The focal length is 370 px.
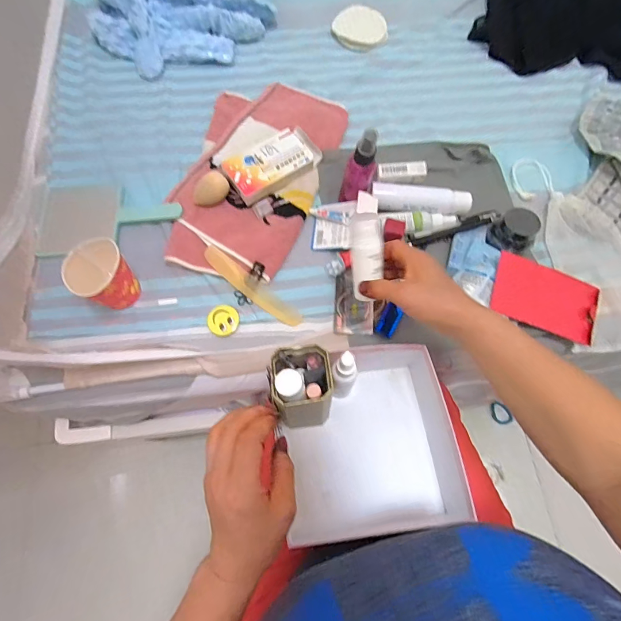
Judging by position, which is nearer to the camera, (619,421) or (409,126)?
(619,421)

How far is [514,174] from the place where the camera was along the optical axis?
1.960 feet

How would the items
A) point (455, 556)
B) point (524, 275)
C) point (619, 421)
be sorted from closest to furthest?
point (455, 556)
point (619, 421)
point (524, 275)

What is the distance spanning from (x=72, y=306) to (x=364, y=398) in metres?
0.425

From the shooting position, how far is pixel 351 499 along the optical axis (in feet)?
1.549

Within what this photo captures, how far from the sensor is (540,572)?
0.232 m

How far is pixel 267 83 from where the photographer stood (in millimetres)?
646

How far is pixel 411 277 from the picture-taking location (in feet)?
1.282

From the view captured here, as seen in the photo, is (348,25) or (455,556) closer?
(455,556)

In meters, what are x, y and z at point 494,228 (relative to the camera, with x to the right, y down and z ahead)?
(0.266, -0.118, 0.535)

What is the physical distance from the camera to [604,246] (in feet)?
1.798

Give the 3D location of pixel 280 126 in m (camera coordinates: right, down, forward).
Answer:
(-0.049, -0.298, 0.600)

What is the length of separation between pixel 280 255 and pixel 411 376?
25.7 cm

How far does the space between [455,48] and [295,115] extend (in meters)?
0.360

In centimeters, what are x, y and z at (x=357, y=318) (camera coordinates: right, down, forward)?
(6.5, 1.1, 51.6)

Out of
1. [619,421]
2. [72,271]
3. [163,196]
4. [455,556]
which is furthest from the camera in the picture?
[163,196]

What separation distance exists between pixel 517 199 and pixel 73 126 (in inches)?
28.87

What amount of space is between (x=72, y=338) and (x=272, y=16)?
2.194 ft

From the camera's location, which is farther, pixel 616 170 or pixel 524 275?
pixel 616 170

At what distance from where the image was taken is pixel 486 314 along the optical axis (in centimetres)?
35.5

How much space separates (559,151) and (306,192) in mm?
430

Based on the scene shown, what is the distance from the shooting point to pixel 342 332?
1.682ft

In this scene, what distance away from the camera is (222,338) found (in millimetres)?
510
